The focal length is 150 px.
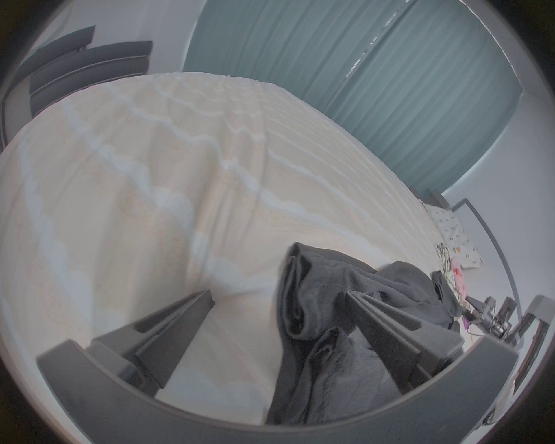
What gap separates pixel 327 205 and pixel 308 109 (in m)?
0.760

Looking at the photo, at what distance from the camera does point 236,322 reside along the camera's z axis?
0.227 ft

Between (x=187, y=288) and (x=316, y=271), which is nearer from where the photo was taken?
(x=187, y=288)

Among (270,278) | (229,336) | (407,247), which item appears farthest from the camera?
(407,247)

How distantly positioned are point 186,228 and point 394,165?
6.133 feet

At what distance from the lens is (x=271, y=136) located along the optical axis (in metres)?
0.223

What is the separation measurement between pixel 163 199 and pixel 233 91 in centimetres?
40.2

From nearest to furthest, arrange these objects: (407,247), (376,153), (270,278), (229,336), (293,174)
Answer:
1. (229,336)
2. (270,278)
3. (293,174)
4. (407,247)
5. (376,153)

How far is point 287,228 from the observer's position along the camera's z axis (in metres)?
0.124

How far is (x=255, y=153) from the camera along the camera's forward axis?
16.9 cm

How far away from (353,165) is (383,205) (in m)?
0.133

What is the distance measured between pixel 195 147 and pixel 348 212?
0.198 m

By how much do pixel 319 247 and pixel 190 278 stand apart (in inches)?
4.02

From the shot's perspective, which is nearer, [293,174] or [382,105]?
[293,174]

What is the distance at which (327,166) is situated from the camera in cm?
25.2

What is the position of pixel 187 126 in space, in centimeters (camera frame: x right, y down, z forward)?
(-10.8, -11.5, 14.6)

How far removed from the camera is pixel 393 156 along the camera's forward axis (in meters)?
1.220

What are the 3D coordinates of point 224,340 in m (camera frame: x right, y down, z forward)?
(-0.027, 0.060, 0.061)

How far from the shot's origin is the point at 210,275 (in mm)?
77

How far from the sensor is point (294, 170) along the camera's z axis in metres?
0.186

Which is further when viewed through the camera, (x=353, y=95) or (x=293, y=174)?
(x=353, y=95)

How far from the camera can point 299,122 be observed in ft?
1.213

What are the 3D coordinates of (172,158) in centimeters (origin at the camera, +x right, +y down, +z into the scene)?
(-9.2, -5.6, 10.9)
